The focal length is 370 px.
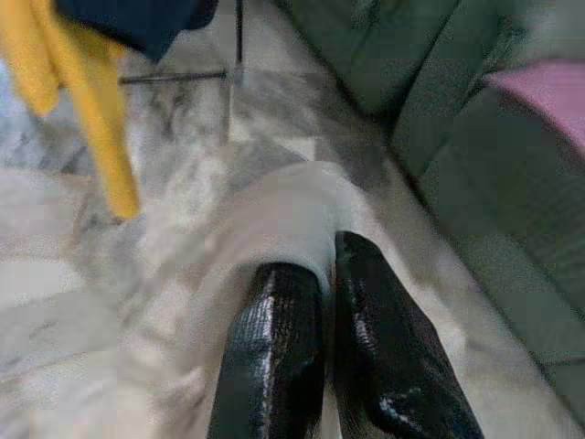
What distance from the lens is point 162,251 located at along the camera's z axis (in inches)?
28.53

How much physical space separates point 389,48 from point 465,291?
2.055 ft

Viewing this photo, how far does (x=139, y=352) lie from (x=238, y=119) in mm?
591

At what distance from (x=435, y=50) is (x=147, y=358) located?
0.872 metres

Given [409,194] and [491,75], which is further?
[409,194]

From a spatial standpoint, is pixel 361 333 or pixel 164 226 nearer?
pixel 361 333

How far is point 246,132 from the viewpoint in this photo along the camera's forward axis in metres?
0.930

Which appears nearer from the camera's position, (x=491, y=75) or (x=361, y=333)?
(x=361, y=333)

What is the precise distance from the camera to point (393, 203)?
3.111ft

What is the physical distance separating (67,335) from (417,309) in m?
0.690

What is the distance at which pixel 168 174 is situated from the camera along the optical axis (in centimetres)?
81.0

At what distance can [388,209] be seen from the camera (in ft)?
3.056

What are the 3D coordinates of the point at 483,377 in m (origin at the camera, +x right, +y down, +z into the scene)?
(0.412, 0.345, 0.800)

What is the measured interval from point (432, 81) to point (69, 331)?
2.915 feet

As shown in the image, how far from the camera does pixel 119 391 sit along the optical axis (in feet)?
1.921

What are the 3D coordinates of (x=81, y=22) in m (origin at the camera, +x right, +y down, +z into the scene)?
(-0.187, -0.172, 0.321)

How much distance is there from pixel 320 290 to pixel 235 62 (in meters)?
1.093

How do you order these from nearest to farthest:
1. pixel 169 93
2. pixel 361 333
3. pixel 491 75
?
pixel 361 333 < pixel 491 75 < pixel 169 93

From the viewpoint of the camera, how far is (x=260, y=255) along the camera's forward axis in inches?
2.96

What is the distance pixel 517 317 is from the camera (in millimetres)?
816

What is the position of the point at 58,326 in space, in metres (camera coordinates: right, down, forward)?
(-0.391, 0.178, 0.606)

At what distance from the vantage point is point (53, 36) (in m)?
0.322

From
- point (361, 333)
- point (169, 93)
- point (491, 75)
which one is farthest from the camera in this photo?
point (169, 93)
